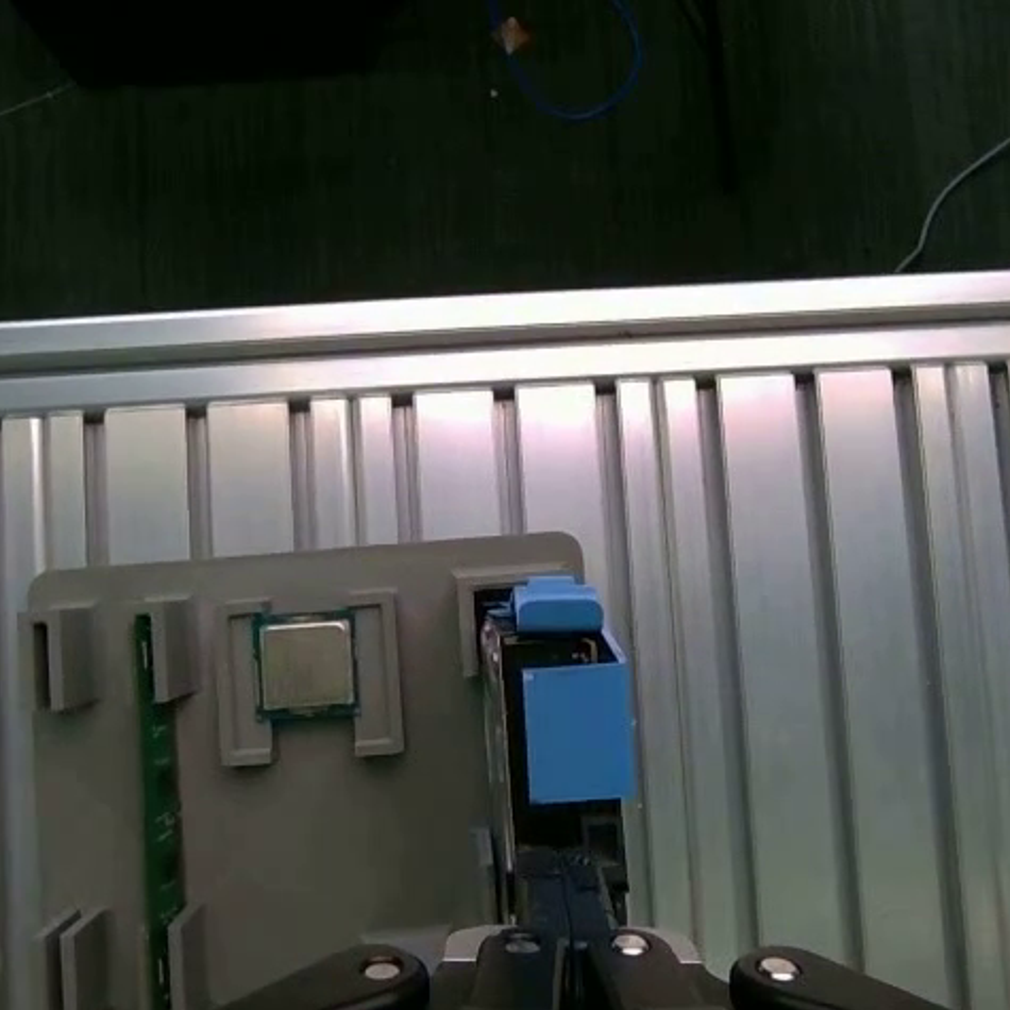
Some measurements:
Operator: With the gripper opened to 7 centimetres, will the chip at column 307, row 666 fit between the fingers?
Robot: Yes
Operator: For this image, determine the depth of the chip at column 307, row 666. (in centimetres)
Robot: Along the camera's viewing axis, the chip at column 307, row 666 is 30 centimetres out.
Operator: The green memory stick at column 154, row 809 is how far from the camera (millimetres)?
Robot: From where the picture was taken, the green memory stick at column 154, row 809 is about 283 millimetres away.
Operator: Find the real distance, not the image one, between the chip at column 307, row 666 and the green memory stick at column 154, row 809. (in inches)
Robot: Going straight from the chip at column 307, row 666 to the green memory stick at column 154, row 809 covers 3 inches.
